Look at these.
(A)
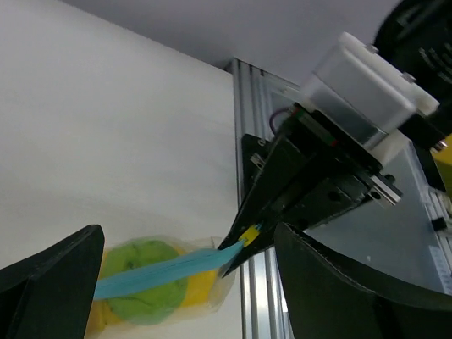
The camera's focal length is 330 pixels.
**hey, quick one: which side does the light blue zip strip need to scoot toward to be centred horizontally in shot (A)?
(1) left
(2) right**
2

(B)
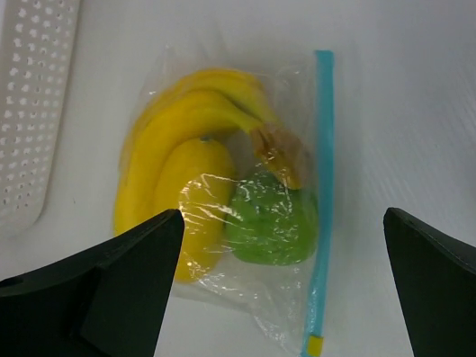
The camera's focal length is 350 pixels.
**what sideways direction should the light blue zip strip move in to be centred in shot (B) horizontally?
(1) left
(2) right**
1

